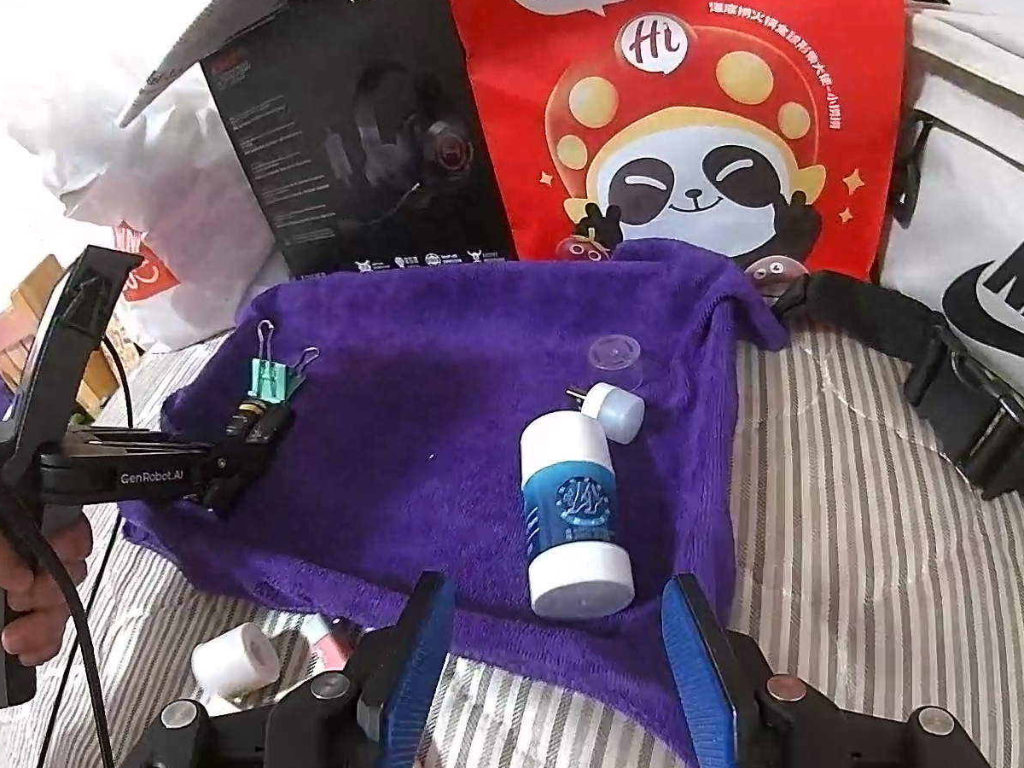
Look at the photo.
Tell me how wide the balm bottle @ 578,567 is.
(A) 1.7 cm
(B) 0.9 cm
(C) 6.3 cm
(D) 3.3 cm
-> (D) 3.3 cm
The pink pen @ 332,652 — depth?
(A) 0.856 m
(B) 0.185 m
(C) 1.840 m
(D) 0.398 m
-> (B) 0.185 m
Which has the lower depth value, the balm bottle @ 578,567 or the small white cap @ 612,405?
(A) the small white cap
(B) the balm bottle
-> (B) the balm bottle
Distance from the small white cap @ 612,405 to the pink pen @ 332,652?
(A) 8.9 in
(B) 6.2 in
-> (B) 6.2 in
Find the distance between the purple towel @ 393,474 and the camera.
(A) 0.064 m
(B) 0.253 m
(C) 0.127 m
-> (B) 0.253 m
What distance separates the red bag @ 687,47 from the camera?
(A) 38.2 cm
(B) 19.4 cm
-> (B) 19.4 cm
